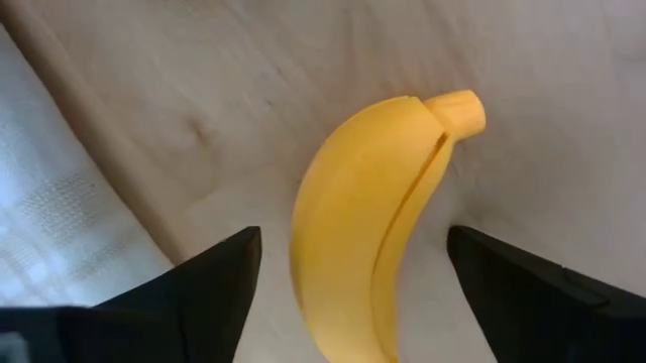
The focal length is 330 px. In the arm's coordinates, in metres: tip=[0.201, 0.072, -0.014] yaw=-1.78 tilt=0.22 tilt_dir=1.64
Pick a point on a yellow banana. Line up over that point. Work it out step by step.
Yellow banana: pixel (368, 232)
Going straight down, the gripper lands at: (356, 237)
Error right in the picture: about 0.005 m
Error up in the picture: about 0.016 m
Picture right, in the arm's axes = (cos(yaw), sin(yaw)) = (cos(-1.78), sin(-1.78)) = (-0.208, -0.978)
Picture up, in the arm's axes = (-sin(yaw), cos(yaw)) = (0.978, -0.208)
Move = error right * picture right + error up * picture up = 0.005 * (-0.208, -0.978) + 0.016 * (0.978, -0.208) = (0.015, -0.008) m
Target = tip + move = (0.201, 0.072) + (0.015, -0.008) = (0.216, 0.064) m
Distance to move = sqrt(0.015^2 + (-0.008)^2) = 0.017 m
Already lined up (within 0.02 m)? 0.017 < 0.02, so yes
